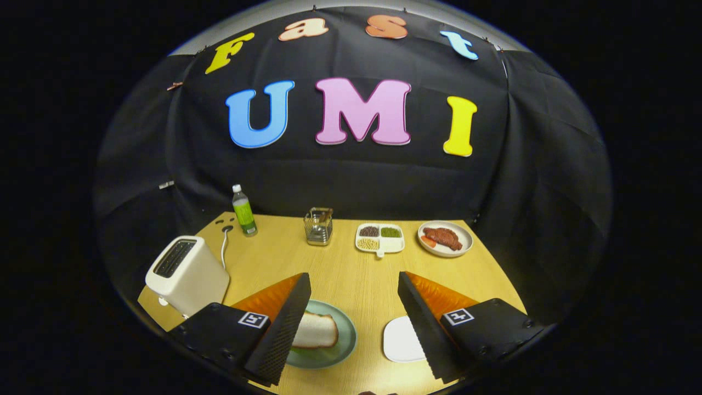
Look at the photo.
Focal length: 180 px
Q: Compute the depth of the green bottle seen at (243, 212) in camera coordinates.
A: Around 547 mm
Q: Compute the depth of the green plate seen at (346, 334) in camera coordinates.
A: Around 258 mm
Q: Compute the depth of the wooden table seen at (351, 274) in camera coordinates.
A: Around 446 mm
